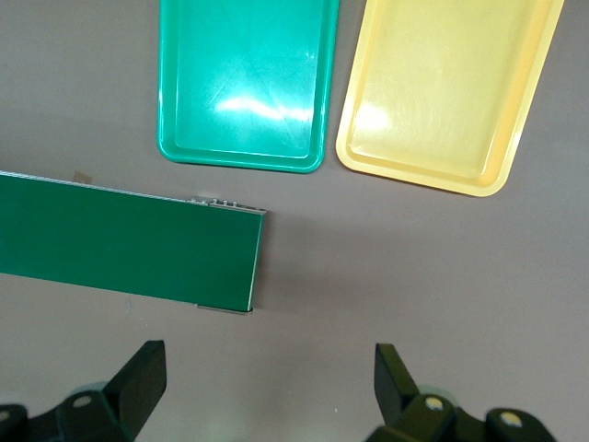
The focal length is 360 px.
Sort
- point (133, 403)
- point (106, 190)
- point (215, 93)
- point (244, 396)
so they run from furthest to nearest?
point (244, 396) > point (215, 93) > point (106, 190) > point (133, 403)

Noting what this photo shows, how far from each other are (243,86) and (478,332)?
562 millimetres

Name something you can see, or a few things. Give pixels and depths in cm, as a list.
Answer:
- long dark-green conveyor belt [130,243]: 51.7 cm
- yellow tray [451,87]: 53.3 cm

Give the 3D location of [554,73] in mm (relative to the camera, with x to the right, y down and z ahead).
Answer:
(385, -223, 527)

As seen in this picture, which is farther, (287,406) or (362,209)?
(287,406)

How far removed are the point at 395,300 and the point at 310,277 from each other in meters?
0.148

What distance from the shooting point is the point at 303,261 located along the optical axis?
59.0 cm

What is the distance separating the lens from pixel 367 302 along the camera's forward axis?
60.0 cm

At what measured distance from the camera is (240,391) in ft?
2.090

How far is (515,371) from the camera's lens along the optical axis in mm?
618

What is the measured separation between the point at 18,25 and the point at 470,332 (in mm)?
868

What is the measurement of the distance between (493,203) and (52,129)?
0.711 metres

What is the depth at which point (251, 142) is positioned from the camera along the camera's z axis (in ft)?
1.821

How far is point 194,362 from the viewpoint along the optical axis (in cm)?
62.8

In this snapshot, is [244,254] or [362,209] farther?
[362,209]

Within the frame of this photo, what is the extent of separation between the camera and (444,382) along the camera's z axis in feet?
2.052

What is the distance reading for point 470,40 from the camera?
519 millimetres

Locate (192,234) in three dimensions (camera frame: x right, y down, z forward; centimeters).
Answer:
(-15.0, 1.7, 51.3)
